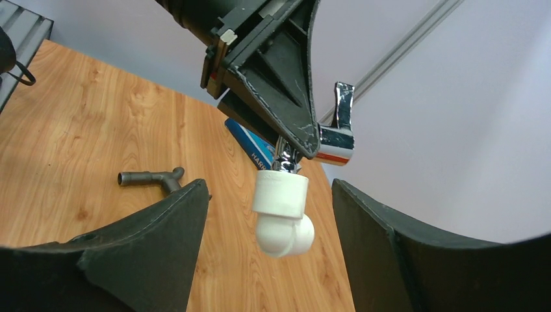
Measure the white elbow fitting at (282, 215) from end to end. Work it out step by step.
Real span ~ 5.5 cm
Edges: (277, 171), (287, 255)
Apparent span = sqrt((287 - 277)**2 + (255 - 171)**2) = 85 px
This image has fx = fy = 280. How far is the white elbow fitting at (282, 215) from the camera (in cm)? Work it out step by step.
Distance from the camera = focal length * real span / apparent span = 280 * 5.5 / 85 = 18.1 cm
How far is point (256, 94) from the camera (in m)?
0.176
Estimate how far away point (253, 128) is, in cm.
21.5
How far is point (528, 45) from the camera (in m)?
0.559
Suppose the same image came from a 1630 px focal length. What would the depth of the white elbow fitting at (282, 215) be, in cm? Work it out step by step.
Distance from the camera = focal length * real span / apparent span = 1630 * 5.5 / 85 = 105.5 cm
